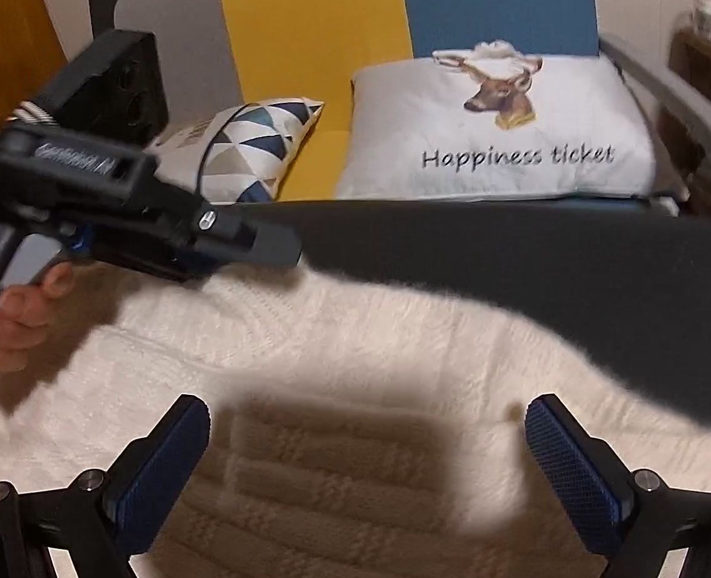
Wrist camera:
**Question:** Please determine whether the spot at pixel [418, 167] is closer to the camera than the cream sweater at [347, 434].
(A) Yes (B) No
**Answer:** B

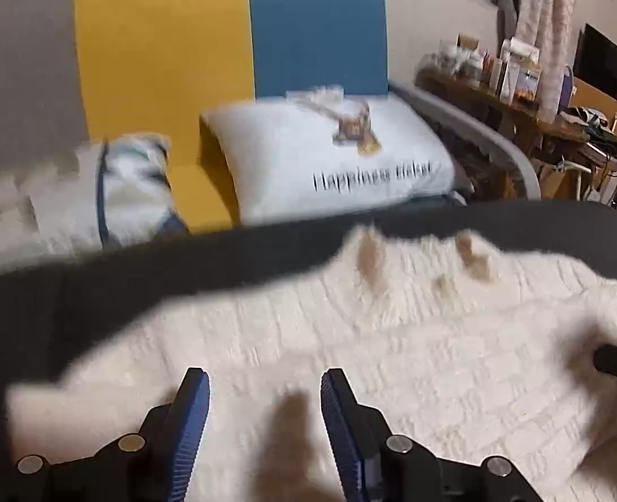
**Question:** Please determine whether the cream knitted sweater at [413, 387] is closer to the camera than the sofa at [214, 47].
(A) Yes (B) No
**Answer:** A

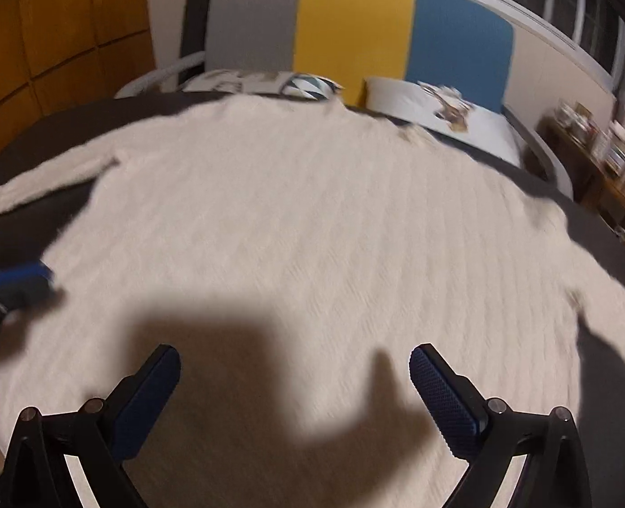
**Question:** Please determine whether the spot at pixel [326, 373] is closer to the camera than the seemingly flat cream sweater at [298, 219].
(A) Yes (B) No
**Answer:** A

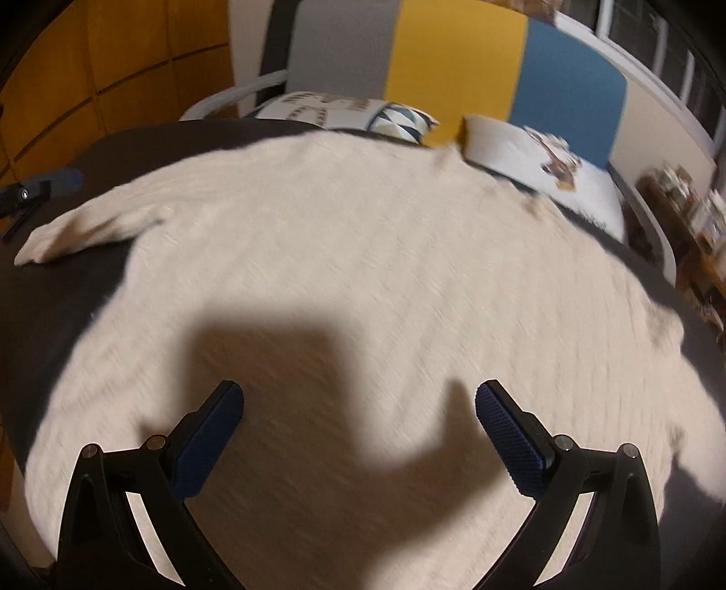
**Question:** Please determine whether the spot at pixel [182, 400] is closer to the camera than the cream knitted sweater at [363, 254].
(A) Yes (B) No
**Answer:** A

